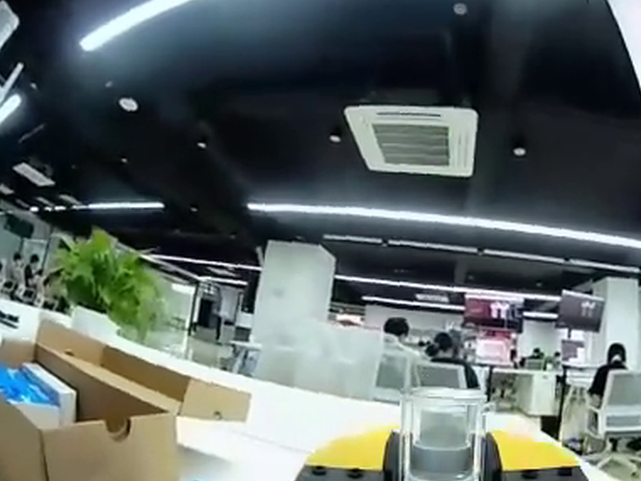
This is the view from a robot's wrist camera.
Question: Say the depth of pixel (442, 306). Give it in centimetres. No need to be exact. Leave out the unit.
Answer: 454

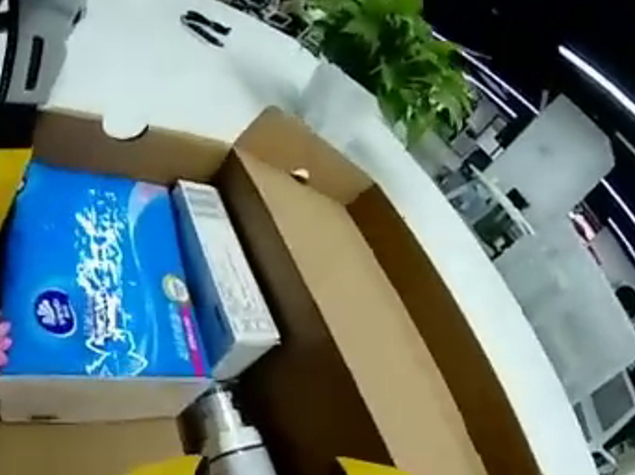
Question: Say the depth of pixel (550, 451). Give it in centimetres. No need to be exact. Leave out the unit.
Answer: 52

